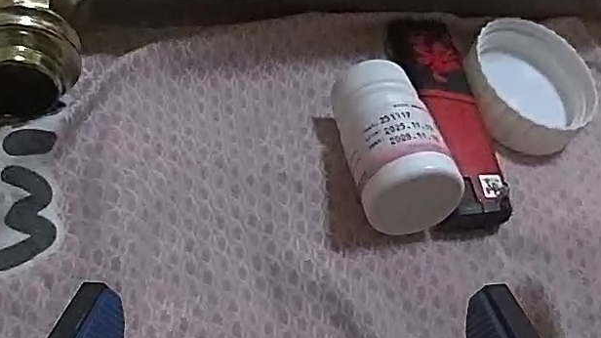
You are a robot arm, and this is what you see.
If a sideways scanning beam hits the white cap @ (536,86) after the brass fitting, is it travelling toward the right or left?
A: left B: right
B: right
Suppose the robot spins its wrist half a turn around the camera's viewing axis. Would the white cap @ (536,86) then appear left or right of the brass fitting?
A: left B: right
A: left
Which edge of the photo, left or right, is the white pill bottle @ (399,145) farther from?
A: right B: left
B: left
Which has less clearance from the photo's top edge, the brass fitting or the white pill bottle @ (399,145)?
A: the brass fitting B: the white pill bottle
A: the brass fitting
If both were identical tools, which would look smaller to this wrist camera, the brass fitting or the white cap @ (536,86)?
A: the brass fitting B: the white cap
B: the white cap
